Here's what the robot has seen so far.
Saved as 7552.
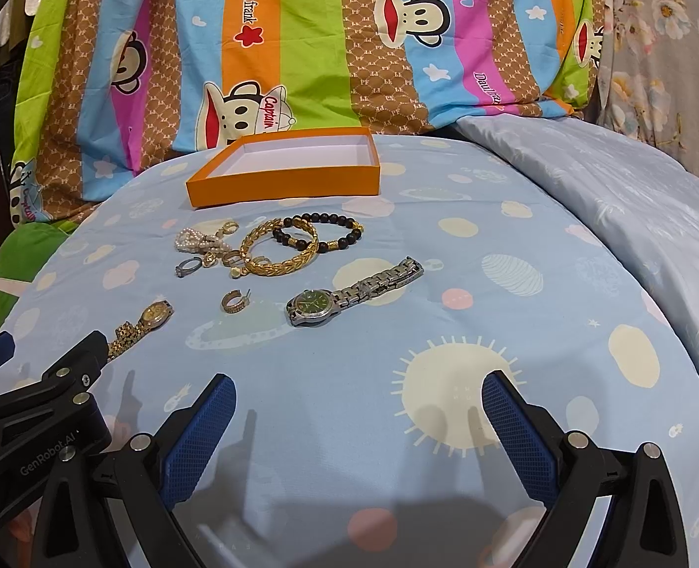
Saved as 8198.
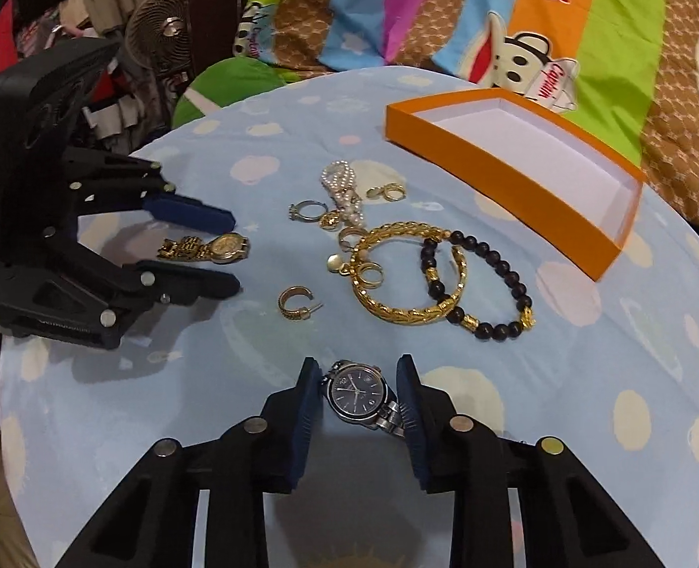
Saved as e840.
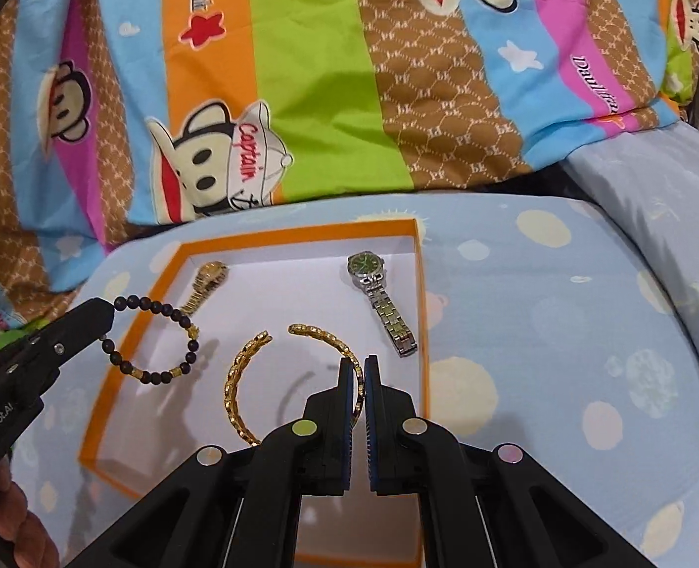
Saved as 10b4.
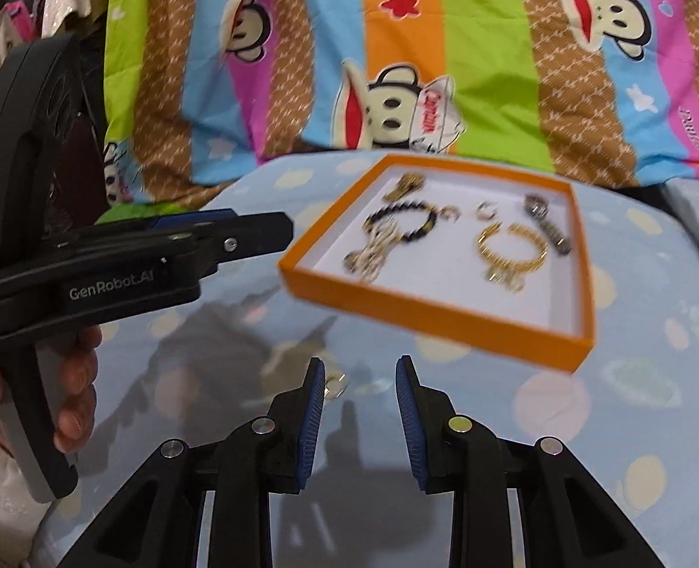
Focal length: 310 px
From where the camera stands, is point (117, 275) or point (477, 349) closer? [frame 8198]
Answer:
point (117, 275)
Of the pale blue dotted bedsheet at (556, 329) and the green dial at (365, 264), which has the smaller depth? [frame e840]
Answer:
the pale blue dotted bedsheet
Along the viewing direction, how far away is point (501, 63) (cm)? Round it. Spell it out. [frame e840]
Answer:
twenty-eight centimetres
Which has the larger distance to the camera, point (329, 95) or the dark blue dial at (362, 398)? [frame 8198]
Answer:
point (329, 95)
